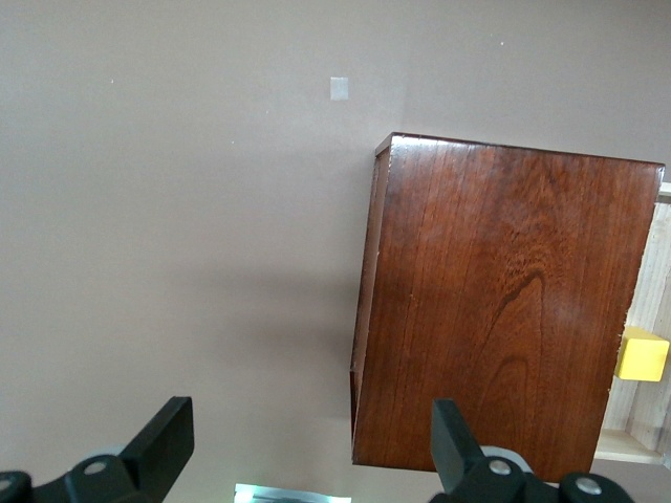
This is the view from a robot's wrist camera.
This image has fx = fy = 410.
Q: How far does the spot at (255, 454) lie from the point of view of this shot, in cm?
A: Around 66 cm.
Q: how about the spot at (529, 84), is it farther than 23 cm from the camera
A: Yes.
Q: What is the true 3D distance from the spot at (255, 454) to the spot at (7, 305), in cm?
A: Around 45 cm.
